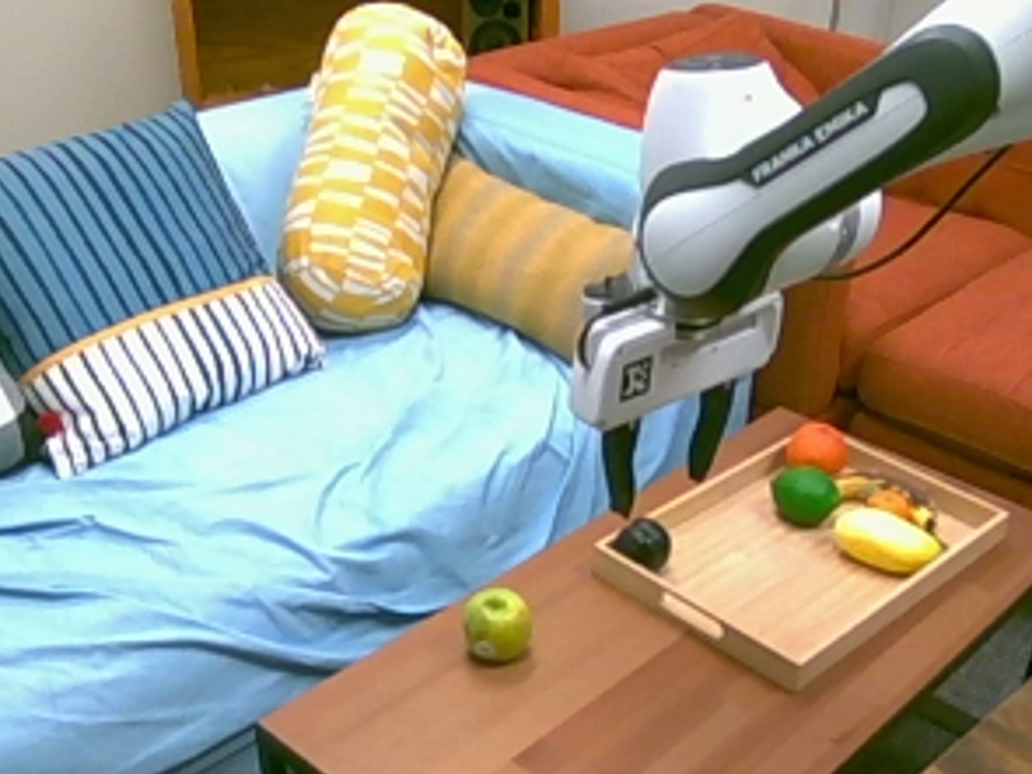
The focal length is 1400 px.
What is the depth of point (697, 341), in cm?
106.7
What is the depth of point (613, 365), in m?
1.009
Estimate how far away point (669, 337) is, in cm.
103.8
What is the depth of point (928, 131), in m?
0.757
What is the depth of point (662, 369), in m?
1.050
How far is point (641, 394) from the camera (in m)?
1.046
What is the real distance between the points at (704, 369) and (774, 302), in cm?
7.8
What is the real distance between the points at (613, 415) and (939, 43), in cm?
37.2
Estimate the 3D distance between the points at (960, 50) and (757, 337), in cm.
39.0
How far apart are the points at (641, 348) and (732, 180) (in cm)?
20.3
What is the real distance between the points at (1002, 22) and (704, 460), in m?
0.481
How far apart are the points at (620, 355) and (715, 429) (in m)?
0.165
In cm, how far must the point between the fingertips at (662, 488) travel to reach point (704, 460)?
4.3
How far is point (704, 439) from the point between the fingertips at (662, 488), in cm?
5.3
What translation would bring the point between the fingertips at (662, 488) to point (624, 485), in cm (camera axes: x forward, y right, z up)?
-4.8, -3.5, 0.0
